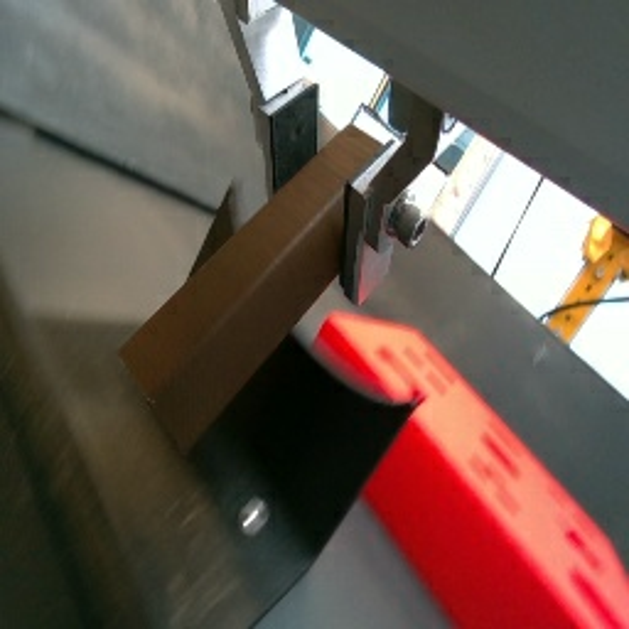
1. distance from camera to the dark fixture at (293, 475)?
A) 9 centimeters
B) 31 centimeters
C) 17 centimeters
C
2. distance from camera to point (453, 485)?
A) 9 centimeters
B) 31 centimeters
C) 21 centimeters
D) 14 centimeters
C
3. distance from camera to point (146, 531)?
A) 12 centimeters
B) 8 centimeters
A
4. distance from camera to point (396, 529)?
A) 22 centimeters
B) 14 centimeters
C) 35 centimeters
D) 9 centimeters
A
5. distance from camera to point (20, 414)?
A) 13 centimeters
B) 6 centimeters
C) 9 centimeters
A
